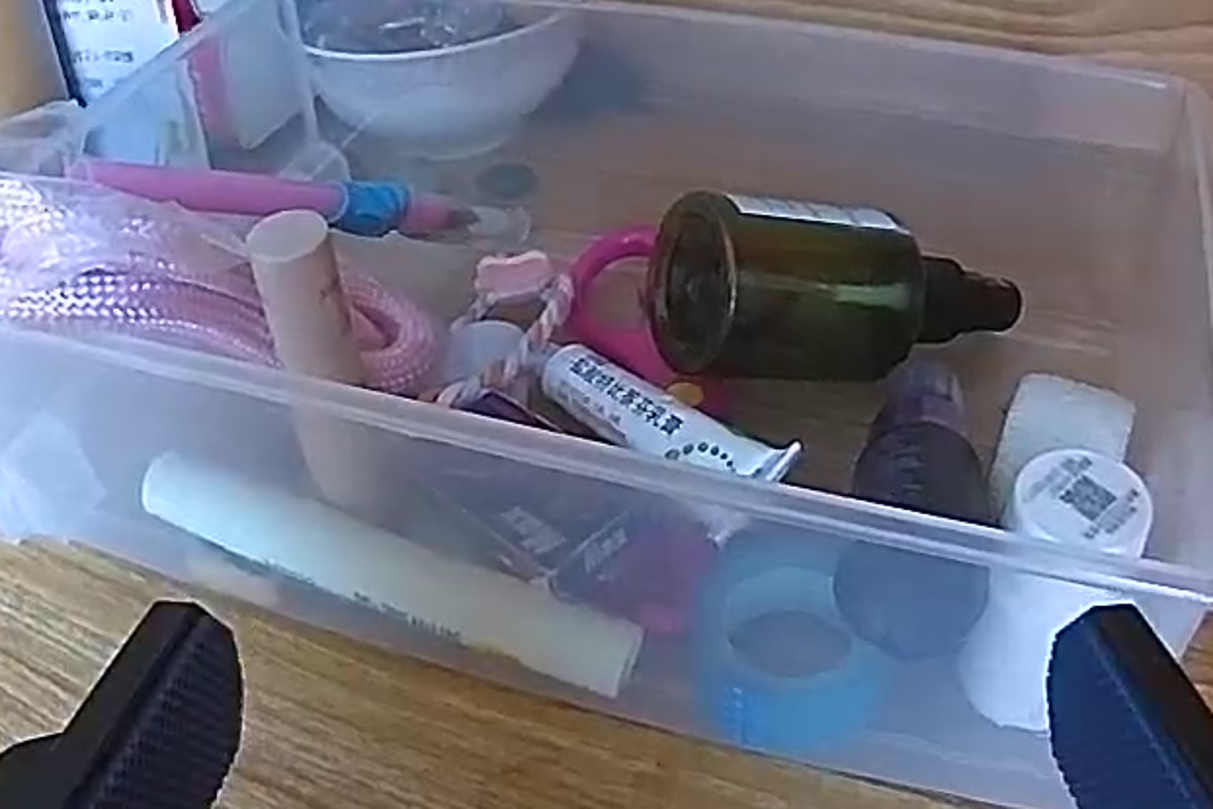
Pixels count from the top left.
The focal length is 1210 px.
1. If the cream tube at <231, 510> were shoved to the left across the picture, would it head toward the edge or the middle?
the edge
2. Counting pixel columns from the left edge, does the cream tube at <231, 510> come after the middle column?
no
3. To pan the camera from the dark green bottle at <762, 290> toward the white roll at <1055, 413>, which way should it not turn, right or left?
left
4. Which of the white roll at <1055, 413> or the dark green bottle at <762, 290> survives longer if the picture is cropped downward from its top?
the white roll
5. If paint floods the photo upward from the bottom, does the dark green bottle at <762, 290> stay clear of it longer than the cream tube at <231, 510>?
yes
6. Would pulling the white roll at <1055, 413> toward the dark green bottle at <762, 290> mean dragging it to the right in the image?
no
